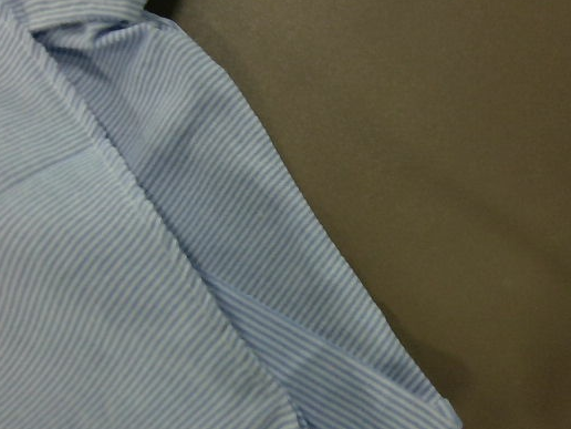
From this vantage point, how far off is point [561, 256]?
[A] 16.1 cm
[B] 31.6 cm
A

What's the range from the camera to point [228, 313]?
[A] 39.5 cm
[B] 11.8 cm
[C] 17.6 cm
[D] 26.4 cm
C

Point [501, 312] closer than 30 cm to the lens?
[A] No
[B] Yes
B

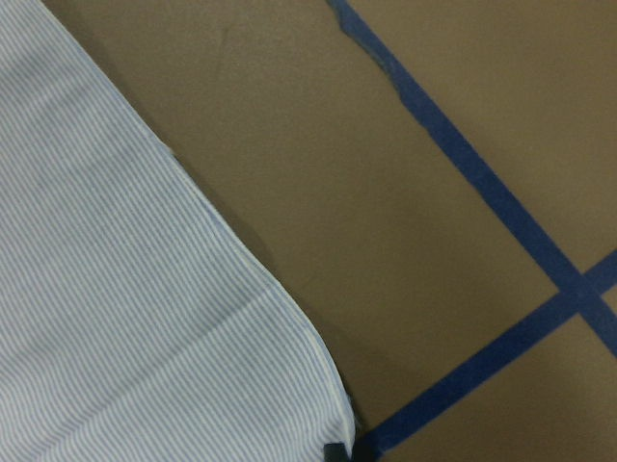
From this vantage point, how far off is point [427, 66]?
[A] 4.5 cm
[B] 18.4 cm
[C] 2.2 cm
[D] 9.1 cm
B

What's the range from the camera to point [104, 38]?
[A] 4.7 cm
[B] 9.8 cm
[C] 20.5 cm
C

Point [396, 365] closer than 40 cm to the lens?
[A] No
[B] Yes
B

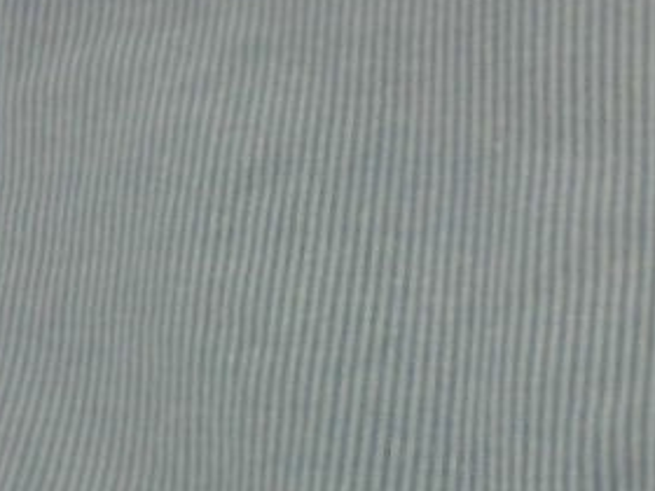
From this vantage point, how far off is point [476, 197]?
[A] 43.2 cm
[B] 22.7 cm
B

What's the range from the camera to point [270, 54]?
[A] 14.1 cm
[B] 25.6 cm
B

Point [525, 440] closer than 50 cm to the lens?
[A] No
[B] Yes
B

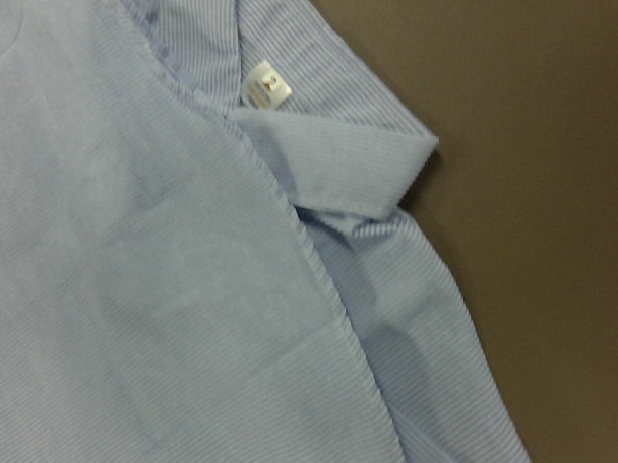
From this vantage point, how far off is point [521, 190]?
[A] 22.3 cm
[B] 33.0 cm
A

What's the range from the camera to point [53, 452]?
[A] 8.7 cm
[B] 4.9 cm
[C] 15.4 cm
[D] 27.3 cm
D

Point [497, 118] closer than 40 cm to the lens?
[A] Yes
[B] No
A

